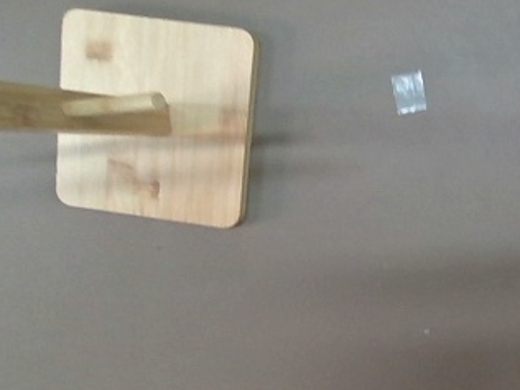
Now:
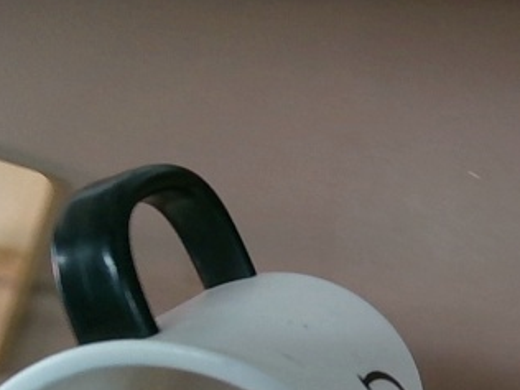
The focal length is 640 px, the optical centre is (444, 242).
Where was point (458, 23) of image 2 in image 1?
out of view
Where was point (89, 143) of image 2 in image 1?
out of view
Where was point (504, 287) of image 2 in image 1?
out of view
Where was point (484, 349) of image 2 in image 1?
out of view
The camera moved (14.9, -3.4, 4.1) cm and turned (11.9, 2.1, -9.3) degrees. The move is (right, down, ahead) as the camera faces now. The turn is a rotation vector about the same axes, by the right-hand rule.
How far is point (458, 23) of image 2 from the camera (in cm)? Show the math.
Same point in image 1: out of view, so can't triangulate
Depth by eye ≈ 48.0 cm
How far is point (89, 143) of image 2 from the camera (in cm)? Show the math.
Same point in image 1: out of view, so can't triangulate
Depth by eye ≈ 48.9 cm
